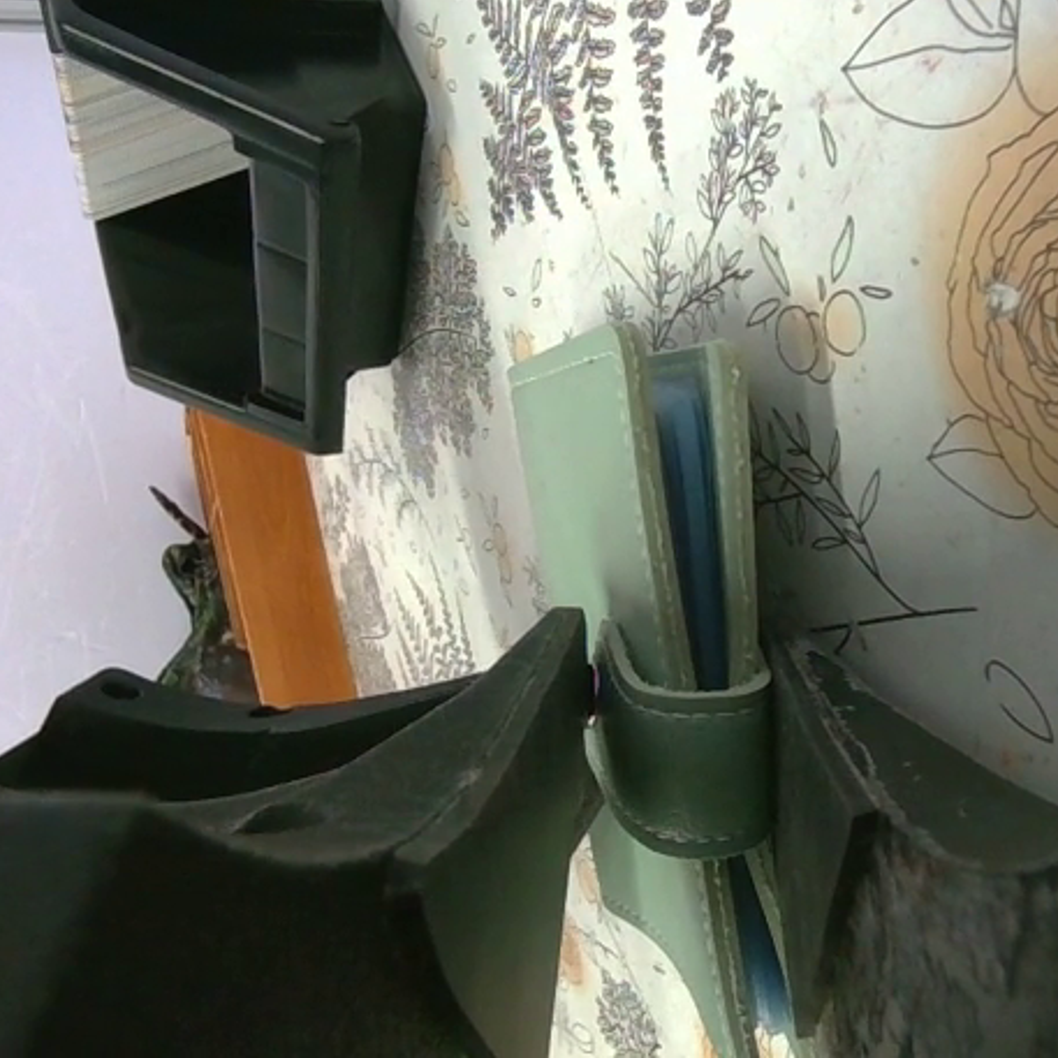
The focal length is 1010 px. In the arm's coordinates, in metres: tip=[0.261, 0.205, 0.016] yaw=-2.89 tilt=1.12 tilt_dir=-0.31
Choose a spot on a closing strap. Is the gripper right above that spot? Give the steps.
Closing strap: pixel (681, 744)
Where the gripper would land: (675, 636)
Gap right in the picture ~ 0.022 m
Gap up in the picture ~ -0.002 m
Picture right, in the arm's axes = (cos(yaw), sin(yaw)) = (cos(-2.89), sin(-2.89)) = (-0.969, -0.249)
Picture up, in the arm's axes = (-sin(yaw), cos(yaw)) = (0.249, -0.969)
Move = gap right * picture right + gap up * picture up = 0.022 * (-0.969, -0.249) + (-0.002) * (0.249, -0.969) = (-0.022, -0.004) m
Goal = tip + move = (0.261, 0.205) + (-0.022, -0.004) = (0.239, 0.201) m
Length of the move = sqrt((-0.022)**2 + (-0.004)**2) = 0.022 m
Lined up (within 0.02 m)? 0.022 >= 0.02, so no
